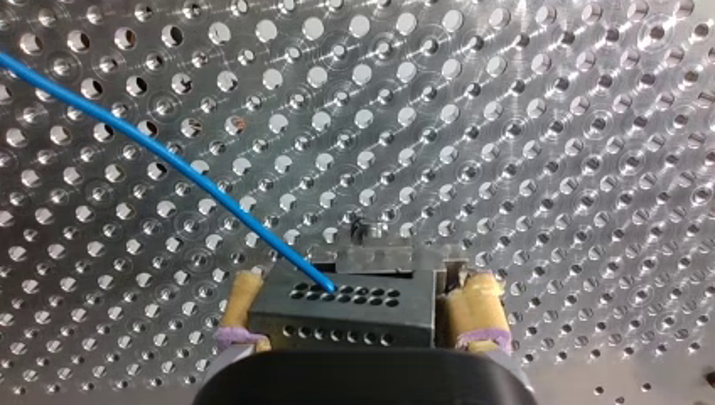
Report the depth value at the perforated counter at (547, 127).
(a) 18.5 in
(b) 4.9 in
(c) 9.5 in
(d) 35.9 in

c

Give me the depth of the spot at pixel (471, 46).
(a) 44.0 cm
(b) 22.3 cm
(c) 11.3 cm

b

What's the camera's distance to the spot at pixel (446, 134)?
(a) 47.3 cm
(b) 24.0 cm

b

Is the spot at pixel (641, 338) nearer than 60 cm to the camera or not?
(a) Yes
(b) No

a

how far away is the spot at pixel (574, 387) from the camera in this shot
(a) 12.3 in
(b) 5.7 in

a

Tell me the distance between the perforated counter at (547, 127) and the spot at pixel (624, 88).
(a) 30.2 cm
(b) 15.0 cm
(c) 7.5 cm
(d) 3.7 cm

d

